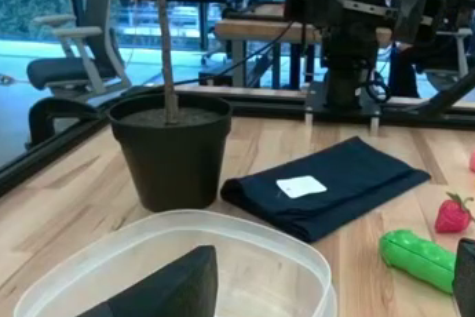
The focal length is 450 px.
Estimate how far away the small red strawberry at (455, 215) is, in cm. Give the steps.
Real size ≈ 3.7 cm
Endpoints: (455, 195), (455, 232)
Apparent size = 232 − 195 = 37 px
Depth = focal length × real size / apparent size = 450 × 3.7 / 37 = 45.0 cm
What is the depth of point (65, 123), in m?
0.659
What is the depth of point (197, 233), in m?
0.348
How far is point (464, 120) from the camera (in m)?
0.733
